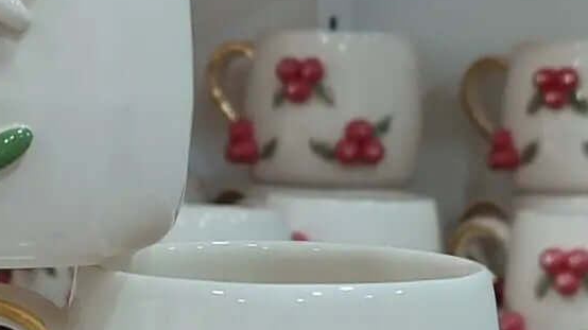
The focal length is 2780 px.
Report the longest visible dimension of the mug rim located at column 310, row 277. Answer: approx. 8.8 centimetres
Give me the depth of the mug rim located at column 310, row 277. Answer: approx. 59.6 centimetres
